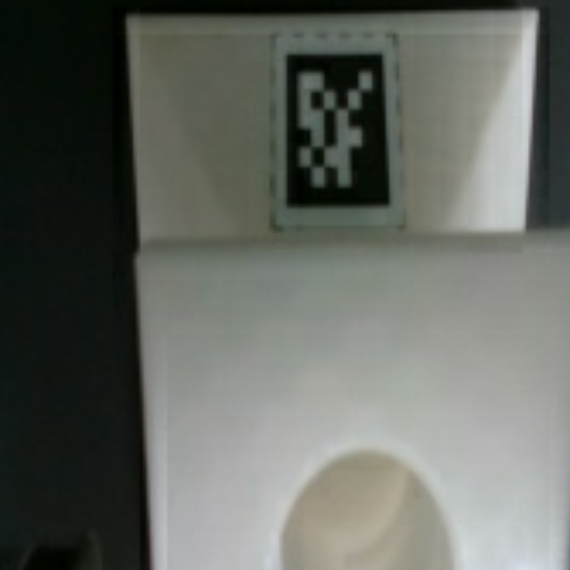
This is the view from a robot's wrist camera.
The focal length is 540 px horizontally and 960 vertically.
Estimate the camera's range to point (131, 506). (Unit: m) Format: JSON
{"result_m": 0.143}
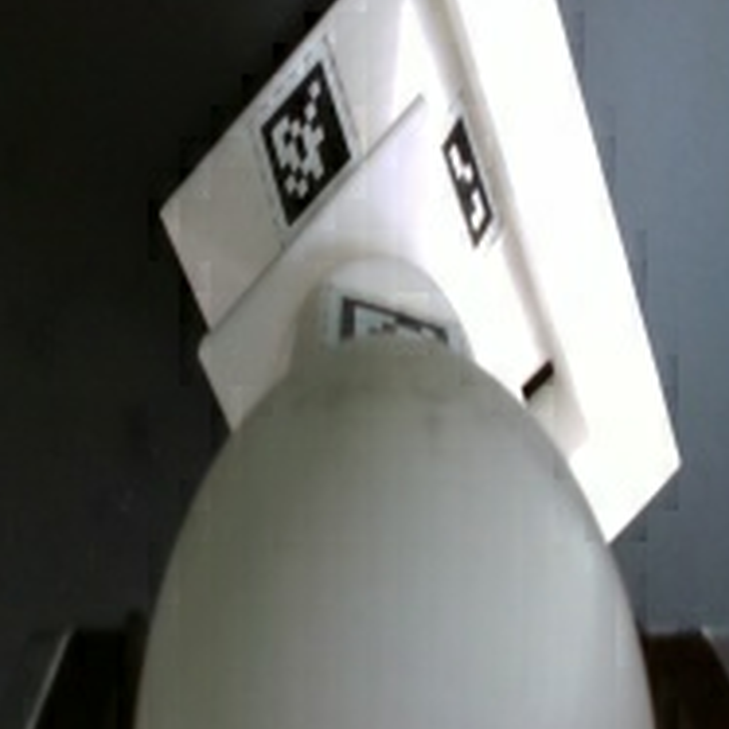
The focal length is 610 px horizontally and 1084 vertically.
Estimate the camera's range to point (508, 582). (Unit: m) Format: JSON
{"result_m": 0.069}
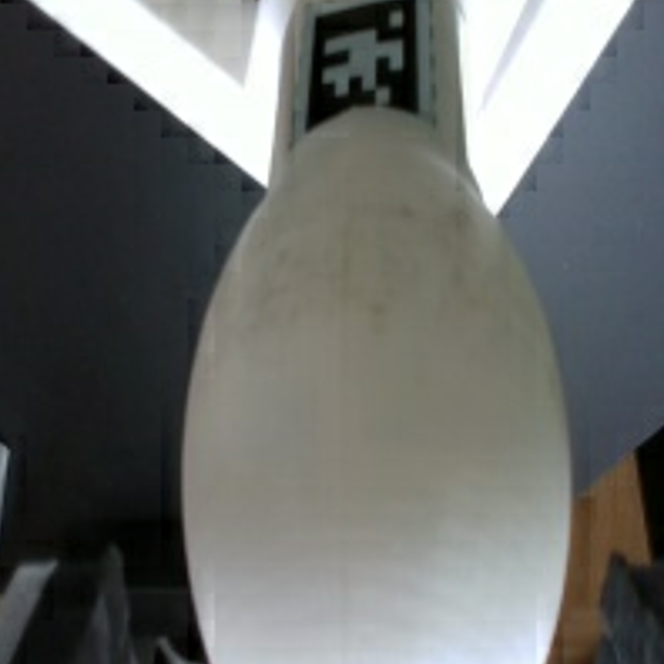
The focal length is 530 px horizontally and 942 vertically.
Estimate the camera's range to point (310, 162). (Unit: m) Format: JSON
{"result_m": 0.081}
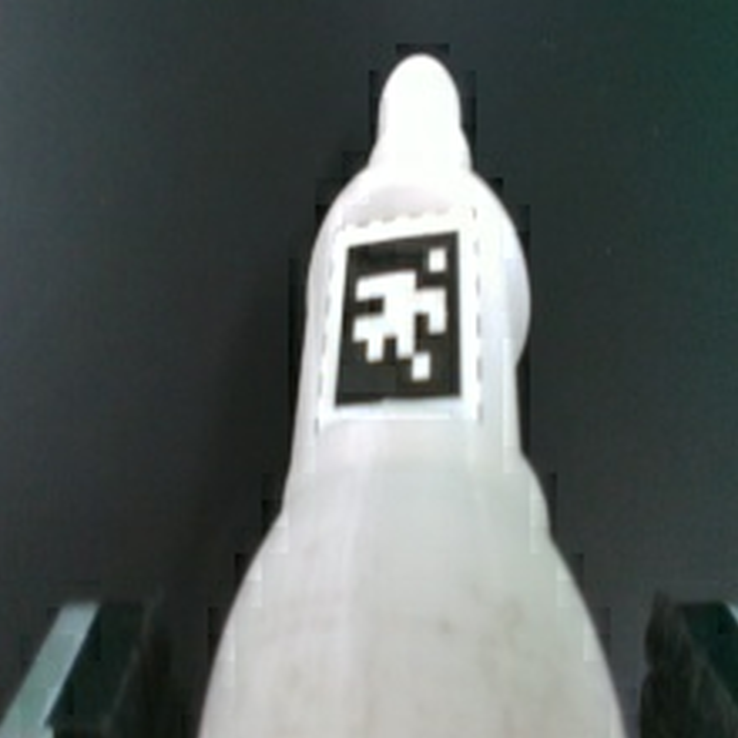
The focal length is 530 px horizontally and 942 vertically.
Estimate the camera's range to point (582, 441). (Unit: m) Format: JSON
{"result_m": 0.133}
